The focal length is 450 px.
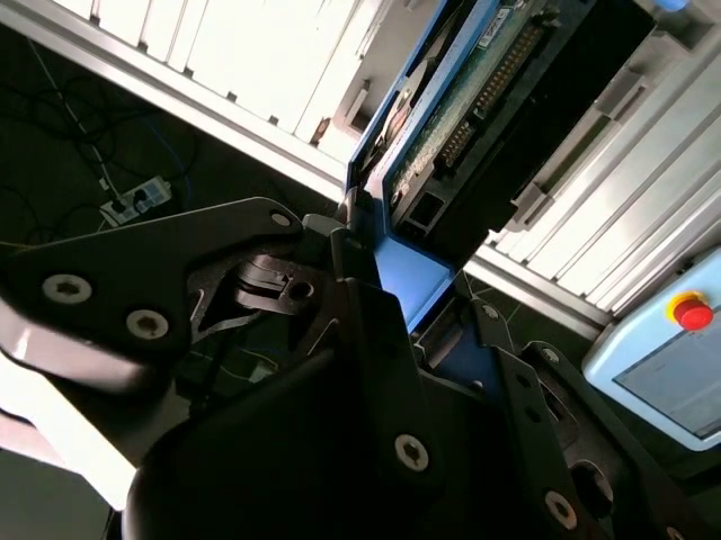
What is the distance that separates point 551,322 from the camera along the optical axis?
59.27 inches

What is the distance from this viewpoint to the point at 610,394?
48.7 cm

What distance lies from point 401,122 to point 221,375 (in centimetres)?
156.7

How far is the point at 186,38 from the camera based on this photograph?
0.355 metres

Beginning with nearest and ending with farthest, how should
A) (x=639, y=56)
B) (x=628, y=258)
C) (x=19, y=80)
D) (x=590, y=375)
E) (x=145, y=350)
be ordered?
(x=145, y=350) → (x=639, y=56) → (x=628, y=258) → (x=590, y=375) → (x=19, y=80)

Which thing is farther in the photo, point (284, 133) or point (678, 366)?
point (678, 366)

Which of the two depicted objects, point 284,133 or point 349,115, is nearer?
point 349,115

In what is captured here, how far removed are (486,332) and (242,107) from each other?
13.19 inches

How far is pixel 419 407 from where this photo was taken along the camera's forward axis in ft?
0.246

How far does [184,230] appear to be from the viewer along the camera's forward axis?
0.090m

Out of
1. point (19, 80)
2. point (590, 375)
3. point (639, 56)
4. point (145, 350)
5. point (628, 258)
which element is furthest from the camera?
point (19, 80)

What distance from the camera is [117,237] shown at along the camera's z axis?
0.080 m

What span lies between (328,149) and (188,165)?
0.995m

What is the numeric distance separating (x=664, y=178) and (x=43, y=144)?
1.456 meters

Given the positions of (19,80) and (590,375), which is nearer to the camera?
(590,375)

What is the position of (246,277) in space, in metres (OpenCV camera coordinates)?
(-0.027, 0.002, 0.105)

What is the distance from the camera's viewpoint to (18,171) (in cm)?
127.4

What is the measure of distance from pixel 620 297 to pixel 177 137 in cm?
115.3

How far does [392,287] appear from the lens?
13.1cm

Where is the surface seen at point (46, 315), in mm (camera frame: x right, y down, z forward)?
(-44, 7, 62)

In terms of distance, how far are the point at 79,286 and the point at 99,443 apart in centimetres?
2.4

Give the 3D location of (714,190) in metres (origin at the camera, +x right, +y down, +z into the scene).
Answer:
(0.322, -0.070, 0.399)

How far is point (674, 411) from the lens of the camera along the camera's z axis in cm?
49.5
